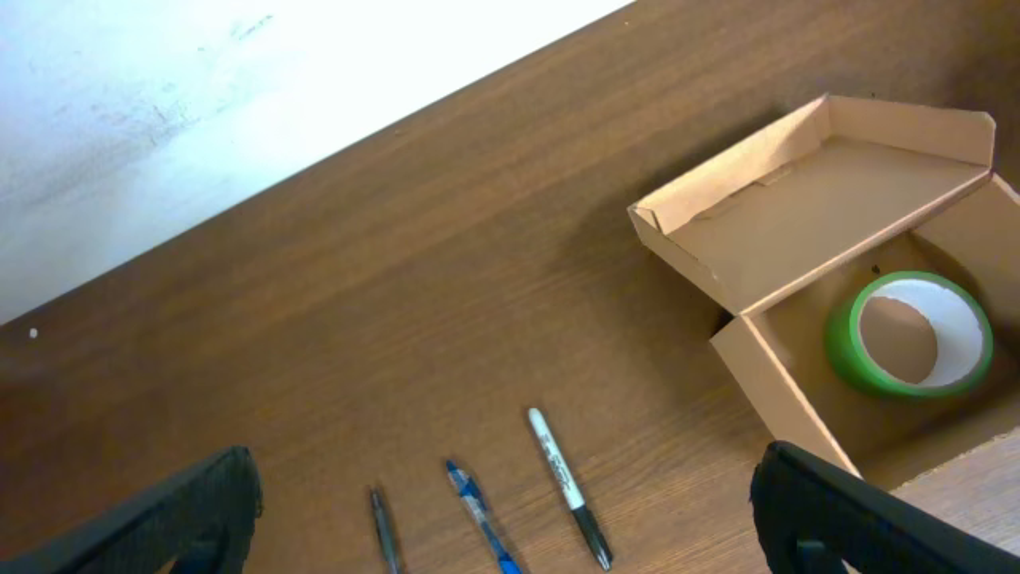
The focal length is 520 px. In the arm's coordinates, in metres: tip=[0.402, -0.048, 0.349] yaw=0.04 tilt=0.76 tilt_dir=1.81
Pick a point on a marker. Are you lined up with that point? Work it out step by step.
Marker: at (571, 493)
Where the gripper would land if lowered straight down: (589, 448)
Error right in the picture ≈ -0.015 m
Error up in the picture ≈ -0.035 m
Picture right, in the arm's axes = (cos(yaw), sin(yaw)) = (cos(0.04), sin(0.04)) = (0.999, 0.040)
Picture up, in the arm's axes = (-sin(yaw), cos(yaw)) = (-0.040, 0.999)
Move = error right × picture right + error up × picture up = -0.015 × (0.999, 0.040) + (-0.035) × (-0.040, 0.999) = (-0.014, -0.036) m
Goal = tip + move = (0.402, -0.048) + (-0.014, -0.036) = (0.388, -0.084) m
Distance to move = √((-0.014)² + (-0.036)²) = 0.039 m
Lined up (within 0.02 m)? 0.039 ≥ 0.02, so no
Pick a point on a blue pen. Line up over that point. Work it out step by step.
Blue pen: at (466, 487)
Where the gripper would land if lowered straight down: (589, 448)
Error right in the picture ≈ -0.104 m
Error up in the picture ≈ -0.032 m
Picture right, in the arm's axes = (cos(yaw), sin(yaw)) = (cos(0.04), sin(0.04)) = (0.999, 0.040)
Picture up, in the arm's axes = (-sin(yaw), cos(yaw)) = (-0.040, 0.999)
Move = error right × picture right + error up × picture up = -0.104 × (0.999, 0.040) + (-0.032) × (-0.040, 0.999) = (-0.103, -0.036) m
Goal = tip + move = (0.402, -0.048) + (-0.103, -0.036) = (0.299, -0.084) m
Distance to move = √((-0.103)² + (-0.036)²) = 0.109 m
Lined up already (within 0.02 m)? 0.109 ≥ 0.02, so no
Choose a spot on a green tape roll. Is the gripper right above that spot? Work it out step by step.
Green tape roll: at (921, 289)
Where the gripper would land if lowered straight down: (589, 448)
Error right in the picture ≈ 0.254 m
Error up in the picture ≈ 0.116 m
Picture right, in the arm's axes = (cos(yaw), sin(yaw)) = (cos(0.04), sin(0.04)) = (0.999, 0.040)
Picture up, in the arm's axes = (-sin(yaw), cos(yaw)) = (-0.040, 0.999)
Move = error right × picture right + error up × picture up = 0.254 × (0.999, 0.040) + 0.116 × (-0.040, 0.999) = (0.249, 0.126) m
Goal = tip + move = (0.402, -0.048) + (0.249, 0.126) = (0.651, 0.078) m
Distance to move = √(0.249² + 0.126²) = 0.279 m
Lined up (within 0.02 m)? 0.279 ≥ 0.02, so no
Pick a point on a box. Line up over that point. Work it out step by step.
Box: at (858, 193)
Where the gripper would land if lowered straight down: (589, 448)
Error right in the picture ≈ 0.204 m
Error up in the picture ≈ 0.180 m
Picture right, in the arm's axes = (cos(yaw), sin(yaw)) = (cos(0.04), sin(0.04)) = (0.999, 0.040)
Picture up, in the arm's axes = (-sin(yaw), cos(yaw)) = (-0.040, 0.999)
Move = error right × picture right + error up × picture up = 0.204 × (0.999, 0.040) + 0.180 × (-0.040, 0.999) = (0.197, 0.188) m
Goal = tip + move = (0.402, -0.048) + (0.197, 0.188) = (0.599, 0.140) m
Distance to move = √(0.197² + 0.188²) = 0.272 m
Lined up already (within 0.02 m)? 0.272 ≥ 0.02, so no
